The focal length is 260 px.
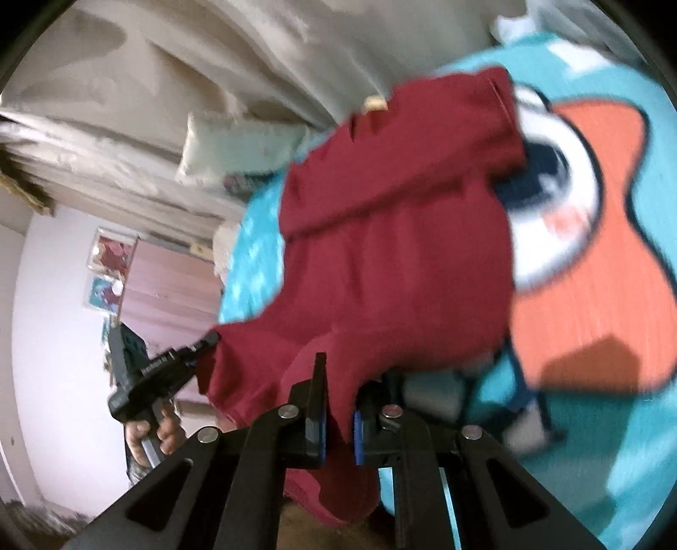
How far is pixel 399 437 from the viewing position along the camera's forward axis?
0.068 meters

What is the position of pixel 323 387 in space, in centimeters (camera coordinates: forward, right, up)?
(9.4, -0.4, -3.6)

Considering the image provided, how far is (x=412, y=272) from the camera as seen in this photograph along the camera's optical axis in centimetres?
18.5

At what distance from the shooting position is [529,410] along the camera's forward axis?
10.7 cm

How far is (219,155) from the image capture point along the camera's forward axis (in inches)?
17.75

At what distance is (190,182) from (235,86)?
33.7 centimetres

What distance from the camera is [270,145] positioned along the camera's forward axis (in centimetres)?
47.6

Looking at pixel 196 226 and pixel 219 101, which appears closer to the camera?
pixel 219 101

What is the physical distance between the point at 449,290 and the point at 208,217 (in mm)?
1388

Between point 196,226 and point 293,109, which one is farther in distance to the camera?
point 196,226

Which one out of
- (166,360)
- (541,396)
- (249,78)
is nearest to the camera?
(541,396)

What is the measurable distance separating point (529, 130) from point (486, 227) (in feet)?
0.348

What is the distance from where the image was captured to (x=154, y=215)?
1167mm

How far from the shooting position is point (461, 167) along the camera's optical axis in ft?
0.544

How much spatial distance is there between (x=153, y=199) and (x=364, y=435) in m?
1.396

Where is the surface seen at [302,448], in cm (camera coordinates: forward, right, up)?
(6.8, -1.0, -4.7)

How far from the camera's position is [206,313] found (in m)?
1.786

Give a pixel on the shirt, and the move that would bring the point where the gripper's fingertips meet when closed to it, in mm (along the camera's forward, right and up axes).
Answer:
(393,262), offset (74, 46, 59)
